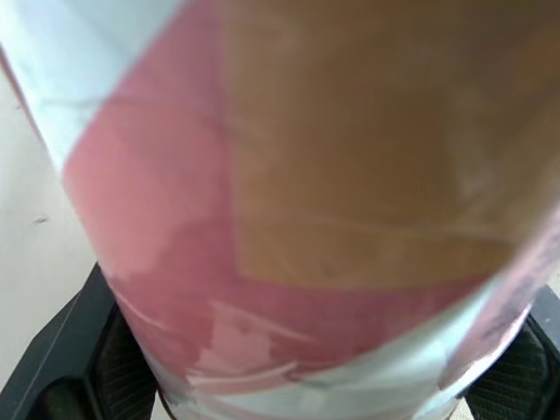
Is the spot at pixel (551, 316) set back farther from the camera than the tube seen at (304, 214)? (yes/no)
Yes.
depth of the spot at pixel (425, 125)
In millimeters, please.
42 mm.
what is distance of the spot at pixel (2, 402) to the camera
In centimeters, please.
5.7 cm.
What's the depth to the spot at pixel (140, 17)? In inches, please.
1.6 in.
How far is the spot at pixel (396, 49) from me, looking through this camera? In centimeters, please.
3.9 cm.
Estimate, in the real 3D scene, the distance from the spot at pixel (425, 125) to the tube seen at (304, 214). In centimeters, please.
1.5 cm.
